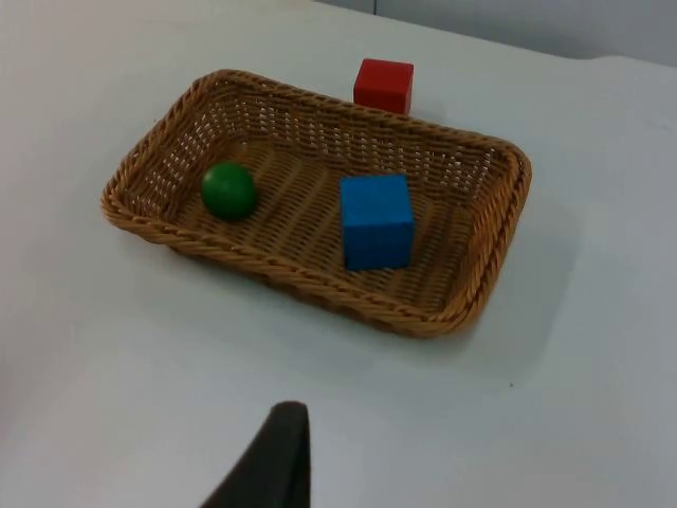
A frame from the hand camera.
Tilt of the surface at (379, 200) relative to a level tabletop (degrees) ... 1
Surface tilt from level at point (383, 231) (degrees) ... 90
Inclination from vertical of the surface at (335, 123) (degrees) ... 13
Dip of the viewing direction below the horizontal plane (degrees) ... 49
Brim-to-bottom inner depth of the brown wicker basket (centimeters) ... 6
